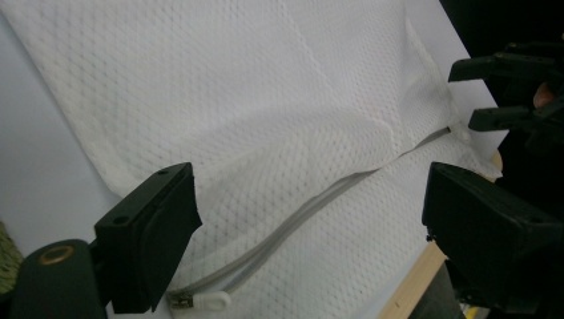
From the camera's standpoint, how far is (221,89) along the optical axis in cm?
21.6

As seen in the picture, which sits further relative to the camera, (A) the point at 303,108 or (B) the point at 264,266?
(A) the point at 303,108

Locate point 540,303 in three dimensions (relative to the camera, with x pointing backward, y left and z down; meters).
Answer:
(-0.064, -0.057, 0.032)

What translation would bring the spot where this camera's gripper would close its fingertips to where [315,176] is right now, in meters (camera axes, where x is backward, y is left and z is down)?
(-0.118, -0.017, 0.006)

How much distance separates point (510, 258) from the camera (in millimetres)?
63

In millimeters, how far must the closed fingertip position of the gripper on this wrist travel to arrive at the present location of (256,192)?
98

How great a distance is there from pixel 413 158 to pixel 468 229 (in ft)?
0.808

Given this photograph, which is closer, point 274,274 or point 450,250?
point 450,250

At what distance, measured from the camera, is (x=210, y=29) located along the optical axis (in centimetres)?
22.2

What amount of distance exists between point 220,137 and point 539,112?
28.9cm

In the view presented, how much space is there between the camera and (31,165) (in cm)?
15.1

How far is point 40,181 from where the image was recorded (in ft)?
0.497

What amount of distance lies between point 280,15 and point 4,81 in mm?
203

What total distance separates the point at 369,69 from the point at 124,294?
301 mm

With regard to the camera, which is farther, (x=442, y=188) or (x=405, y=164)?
(x=405, y=164)

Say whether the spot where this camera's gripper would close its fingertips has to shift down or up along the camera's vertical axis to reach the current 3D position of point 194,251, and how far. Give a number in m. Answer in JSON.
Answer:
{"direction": "down", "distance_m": 0.050}

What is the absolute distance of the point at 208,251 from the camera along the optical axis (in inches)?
7.23

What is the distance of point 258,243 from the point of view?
0.200 meters

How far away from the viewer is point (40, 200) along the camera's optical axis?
5.89 inches

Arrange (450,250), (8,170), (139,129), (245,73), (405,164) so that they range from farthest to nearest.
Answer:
(405,164) > (245,73) > (139,129) > (8,170) > (450,250)

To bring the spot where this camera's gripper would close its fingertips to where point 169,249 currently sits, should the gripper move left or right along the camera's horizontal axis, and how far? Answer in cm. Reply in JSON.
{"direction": "left", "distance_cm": 4.1}

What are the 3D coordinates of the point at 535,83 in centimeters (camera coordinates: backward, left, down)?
(-29.3, -25.8, -7.8)

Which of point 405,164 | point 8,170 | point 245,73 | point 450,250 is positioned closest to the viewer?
point 450,250

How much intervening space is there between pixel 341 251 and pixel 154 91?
0.184 m

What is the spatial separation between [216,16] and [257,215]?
0.159 m

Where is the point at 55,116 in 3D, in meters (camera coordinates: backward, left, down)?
(-0.161, 0.128, -0.024)

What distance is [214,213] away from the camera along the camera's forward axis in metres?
0.190
